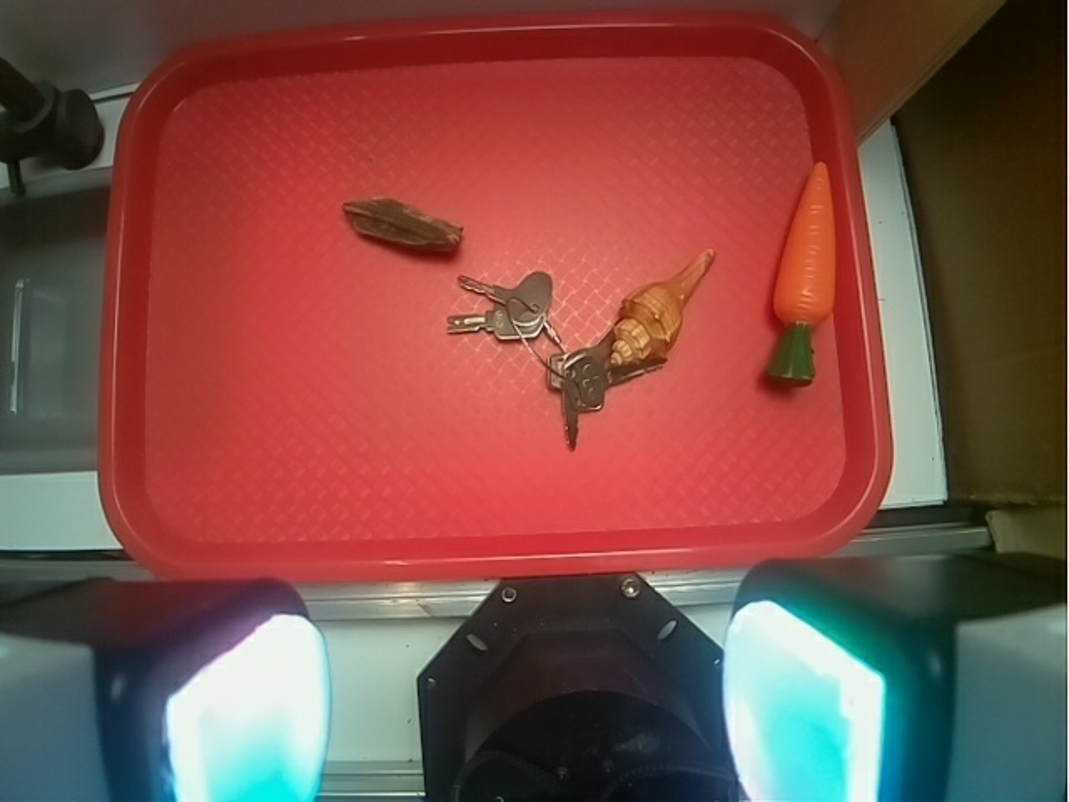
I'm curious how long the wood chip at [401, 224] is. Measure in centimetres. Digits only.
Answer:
7
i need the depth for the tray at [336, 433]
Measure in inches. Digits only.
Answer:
12
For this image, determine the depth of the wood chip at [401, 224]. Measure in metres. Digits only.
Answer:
0.29
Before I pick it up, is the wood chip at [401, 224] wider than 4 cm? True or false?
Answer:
false
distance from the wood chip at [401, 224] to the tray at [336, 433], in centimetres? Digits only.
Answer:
12
